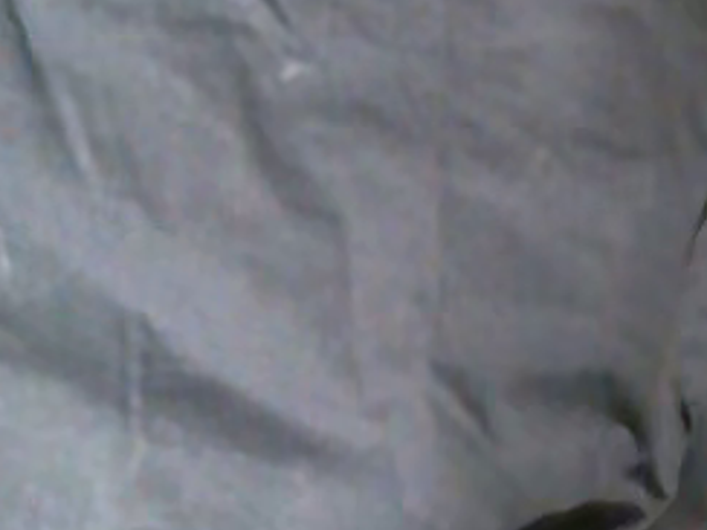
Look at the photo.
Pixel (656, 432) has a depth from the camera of 23.7 centimeters.
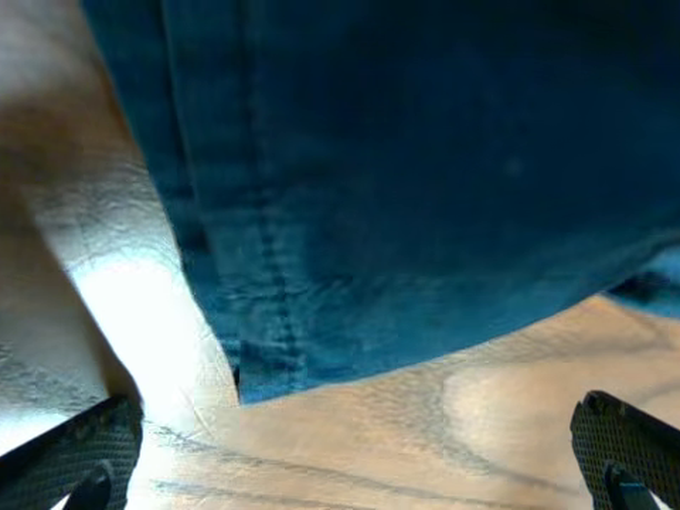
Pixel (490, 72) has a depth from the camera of 8.7 centimeters.
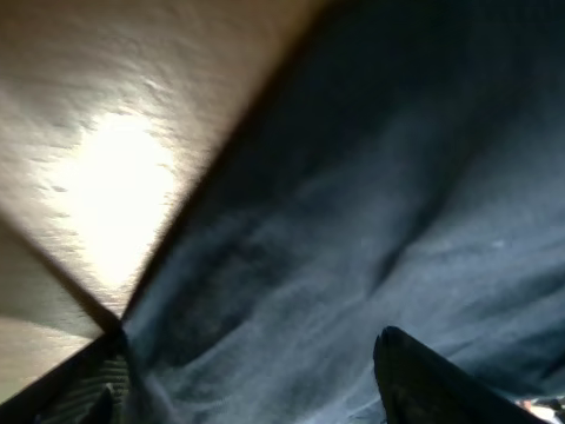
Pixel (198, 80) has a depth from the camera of 4.9 centimeters.
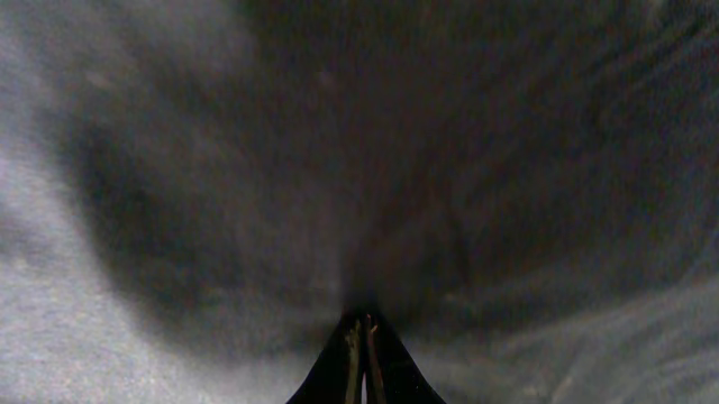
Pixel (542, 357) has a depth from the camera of 12.2 centimeters.
